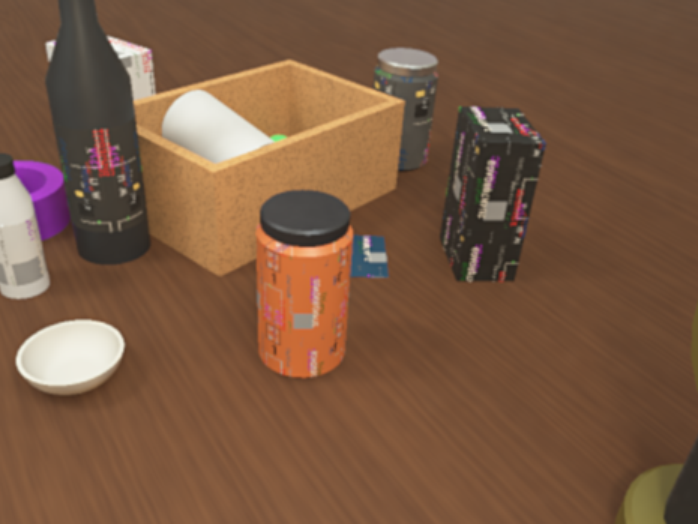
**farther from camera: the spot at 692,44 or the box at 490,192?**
The spot at 692,44

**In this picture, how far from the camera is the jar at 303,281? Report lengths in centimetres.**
55.4 cm

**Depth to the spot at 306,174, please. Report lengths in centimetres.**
78.3 cm

